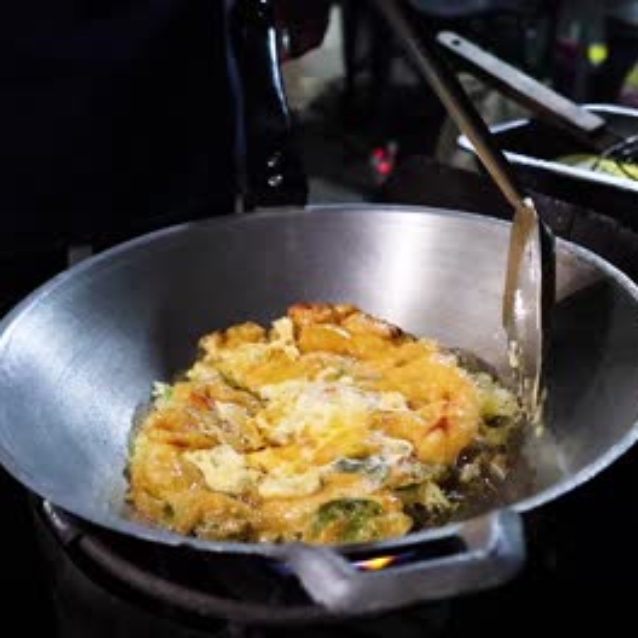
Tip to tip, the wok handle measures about 9.2 centimetres.
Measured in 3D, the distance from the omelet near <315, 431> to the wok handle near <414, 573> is 19.6 centimetres.
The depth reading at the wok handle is 48.2 centimetres.
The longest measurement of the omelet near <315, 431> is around 22.4 centimetres.
